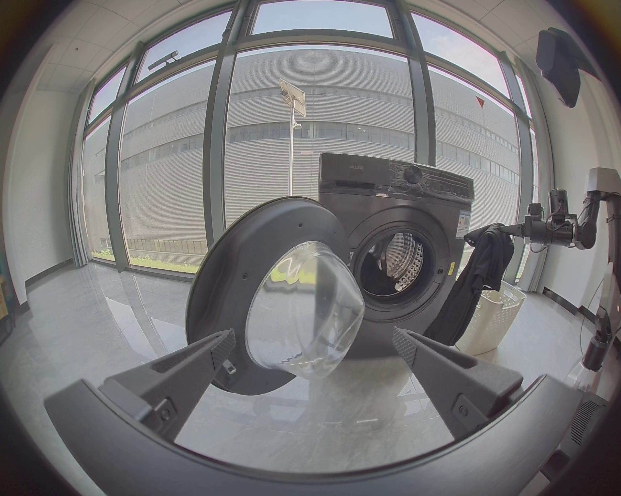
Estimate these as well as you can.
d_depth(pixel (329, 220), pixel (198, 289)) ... 171 millimeters
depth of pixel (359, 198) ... 486 millimeters
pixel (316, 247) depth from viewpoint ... 341 millimeters
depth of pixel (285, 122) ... 998 millimeters
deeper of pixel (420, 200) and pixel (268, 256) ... pixel (420, 200)
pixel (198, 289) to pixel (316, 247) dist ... 226 millimeters
